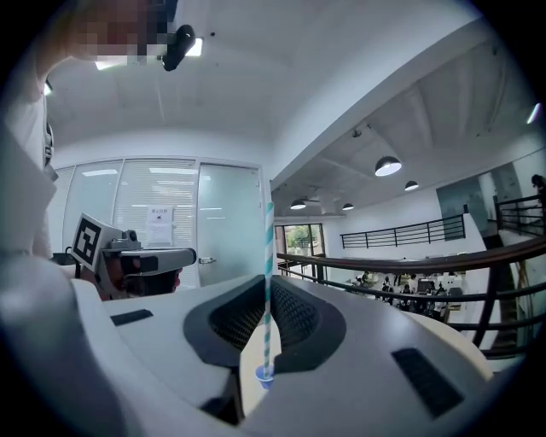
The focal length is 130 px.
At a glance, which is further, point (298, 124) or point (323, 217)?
point (323, 217)

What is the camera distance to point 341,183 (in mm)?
5302

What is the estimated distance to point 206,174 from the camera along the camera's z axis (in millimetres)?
1637

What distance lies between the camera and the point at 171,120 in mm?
1449

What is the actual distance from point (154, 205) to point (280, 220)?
15.010 feet

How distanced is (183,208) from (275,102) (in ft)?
7.264

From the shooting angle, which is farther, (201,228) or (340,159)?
(340,159)

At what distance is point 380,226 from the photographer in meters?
4.917

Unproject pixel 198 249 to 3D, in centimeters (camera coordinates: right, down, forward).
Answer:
(-91.9, 43.2, 145.1)

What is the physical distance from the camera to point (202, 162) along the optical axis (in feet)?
5.282

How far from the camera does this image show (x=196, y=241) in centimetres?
143.1

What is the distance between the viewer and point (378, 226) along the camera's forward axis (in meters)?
5.031

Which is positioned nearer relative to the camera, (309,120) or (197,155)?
(309,120)

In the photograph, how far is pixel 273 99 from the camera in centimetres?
184.6

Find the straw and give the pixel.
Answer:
(267, 257)

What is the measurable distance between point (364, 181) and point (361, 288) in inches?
232.32

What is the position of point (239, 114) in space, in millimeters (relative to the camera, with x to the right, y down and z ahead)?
(-602, -1841, 1976)

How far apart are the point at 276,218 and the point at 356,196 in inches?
165.45
